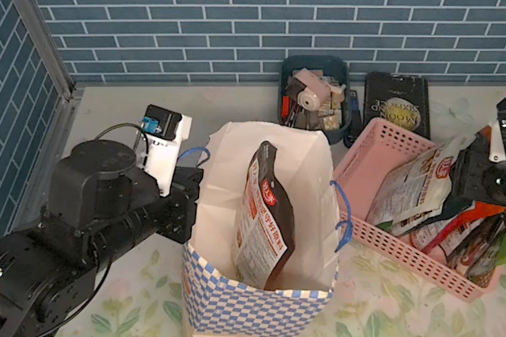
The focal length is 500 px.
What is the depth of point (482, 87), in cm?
126.4
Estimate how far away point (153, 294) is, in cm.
89.5
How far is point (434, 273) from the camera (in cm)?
88.7
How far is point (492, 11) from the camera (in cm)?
111.2
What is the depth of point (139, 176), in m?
0.442
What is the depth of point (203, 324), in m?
0.701
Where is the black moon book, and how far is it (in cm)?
(378, 88), 122.2 cm
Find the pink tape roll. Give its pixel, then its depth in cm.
(316, 94), 111.7 cm
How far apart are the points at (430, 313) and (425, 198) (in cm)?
21.6
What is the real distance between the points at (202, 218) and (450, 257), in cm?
47.7
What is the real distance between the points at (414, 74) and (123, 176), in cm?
94.8
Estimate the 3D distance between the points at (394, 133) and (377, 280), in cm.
31.3
